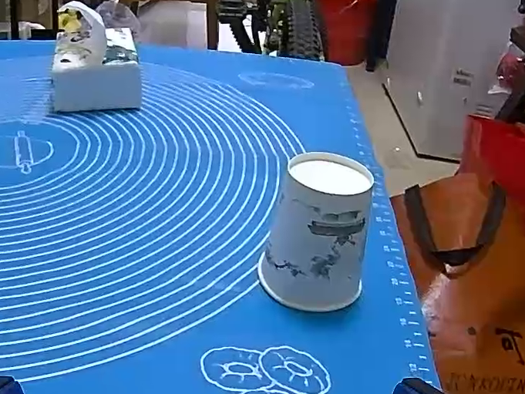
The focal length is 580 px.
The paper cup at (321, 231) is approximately 56mm in width.
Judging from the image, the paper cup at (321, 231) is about 95mm long.
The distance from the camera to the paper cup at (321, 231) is 318mm.
